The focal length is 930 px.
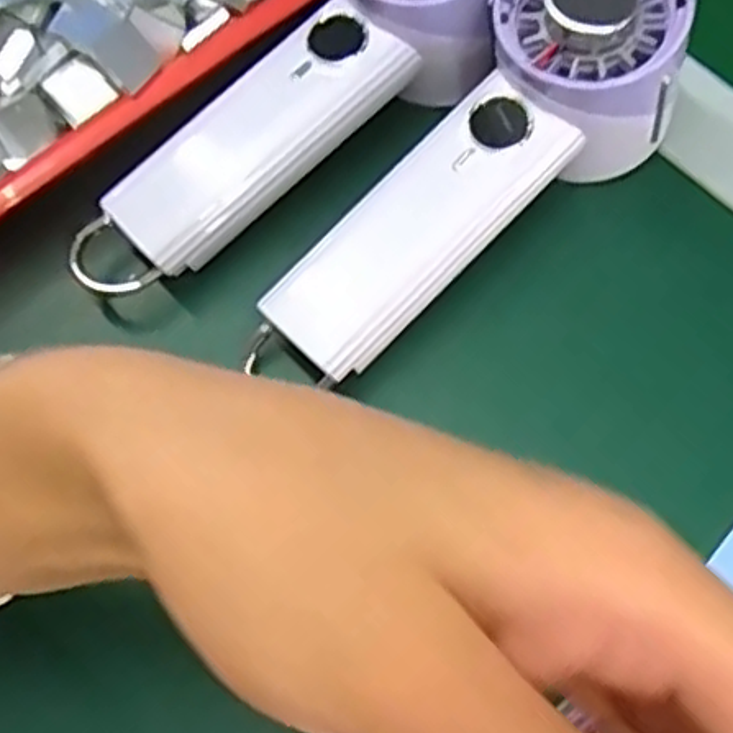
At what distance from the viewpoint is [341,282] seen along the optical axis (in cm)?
30.8

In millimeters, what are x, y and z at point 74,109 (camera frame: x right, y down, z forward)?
(-108, -95, 357)

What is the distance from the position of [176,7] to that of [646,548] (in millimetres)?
298

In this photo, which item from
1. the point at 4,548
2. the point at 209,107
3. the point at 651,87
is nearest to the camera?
the point at 4,548

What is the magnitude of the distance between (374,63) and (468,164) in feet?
0.173

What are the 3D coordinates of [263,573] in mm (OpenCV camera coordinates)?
(-15, 31, 137)

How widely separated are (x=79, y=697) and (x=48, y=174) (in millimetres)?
181

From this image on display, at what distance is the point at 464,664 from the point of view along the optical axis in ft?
0.433

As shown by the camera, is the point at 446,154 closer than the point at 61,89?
Yes

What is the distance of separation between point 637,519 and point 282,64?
0.812ft

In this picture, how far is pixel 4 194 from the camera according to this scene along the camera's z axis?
0.334 meters

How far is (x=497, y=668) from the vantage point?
132 millimetres

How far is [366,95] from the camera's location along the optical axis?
0.333m

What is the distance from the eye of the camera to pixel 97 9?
1.113 feet

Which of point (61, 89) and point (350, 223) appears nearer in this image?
point (350, 223)

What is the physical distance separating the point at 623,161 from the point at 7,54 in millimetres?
226

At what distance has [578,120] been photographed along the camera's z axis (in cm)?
31.1

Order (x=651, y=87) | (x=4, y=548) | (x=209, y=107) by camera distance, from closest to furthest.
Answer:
(x=4, y=548) → (x=651, y=87) → (x=209, y=107)

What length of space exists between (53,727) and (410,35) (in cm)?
26.6

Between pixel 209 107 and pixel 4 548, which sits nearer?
pixel 4 548

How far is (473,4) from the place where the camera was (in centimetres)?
31.4

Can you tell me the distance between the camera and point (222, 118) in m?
0.337

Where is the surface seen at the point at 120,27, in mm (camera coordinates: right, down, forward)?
(-86, -119, 337)
